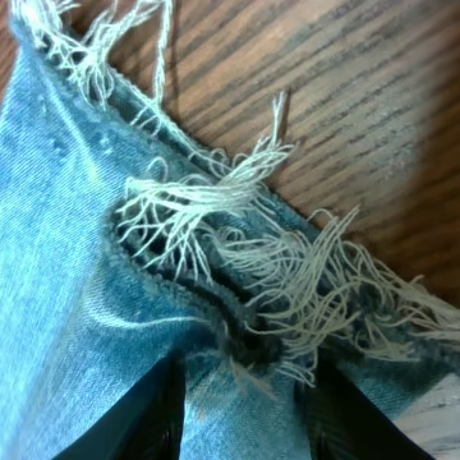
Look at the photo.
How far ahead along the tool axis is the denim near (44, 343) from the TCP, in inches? Roughly 1.6 inches ahead of the tips.
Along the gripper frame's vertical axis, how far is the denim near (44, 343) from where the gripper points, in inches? It's 1.0 inches down.
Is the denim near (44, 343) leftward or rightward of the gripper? Left for the denim near (44, 343).
